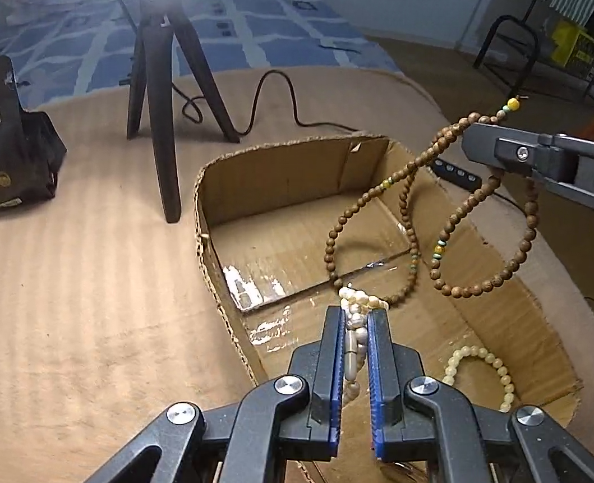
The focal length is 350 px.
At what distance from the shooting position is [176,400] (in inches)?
7.60

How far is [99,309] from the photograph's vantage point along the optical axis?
22.1cm

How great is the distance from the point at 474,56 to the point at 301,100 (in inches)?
75.56

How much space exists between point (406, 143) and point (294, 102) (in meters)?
0.15

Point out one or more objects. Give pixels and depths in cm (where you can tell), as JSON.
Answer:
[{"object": "open cardboard box", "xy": [263, 168], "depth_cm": 25.2}, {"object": "tan blanket", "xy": [44, 297]}, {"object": "cream bead bracelet", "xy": [487, 364]}, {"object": "black tripod", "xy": [159, 101], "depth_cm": 23.2}]

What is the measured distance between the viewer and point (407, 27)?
1.55 metres

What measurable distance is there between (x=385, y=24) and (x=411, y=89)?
54.52 inches

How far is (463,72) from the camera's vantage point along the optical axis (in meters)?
1.47

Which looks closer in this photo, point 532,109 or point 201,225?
point 201,225

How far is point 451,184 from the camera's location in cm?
35.3

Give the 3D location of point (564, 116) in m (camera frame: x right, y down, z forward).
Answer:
(1.508, -0.726, 1.447)

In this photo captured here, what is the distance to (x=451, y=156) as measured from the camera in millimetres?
394

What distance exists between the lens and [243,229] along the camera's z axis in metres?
0.27

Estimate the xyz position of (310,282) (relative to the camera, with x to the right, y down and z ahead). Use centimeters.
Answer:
(0.9, 3.0, 25.0)

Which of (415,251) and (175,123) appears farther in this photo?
(175,123)

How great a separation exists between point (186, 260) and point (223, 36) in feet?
1.61

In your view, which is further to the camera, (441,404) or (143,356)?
(143,356)

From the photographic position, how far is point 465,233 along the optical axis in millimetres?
233
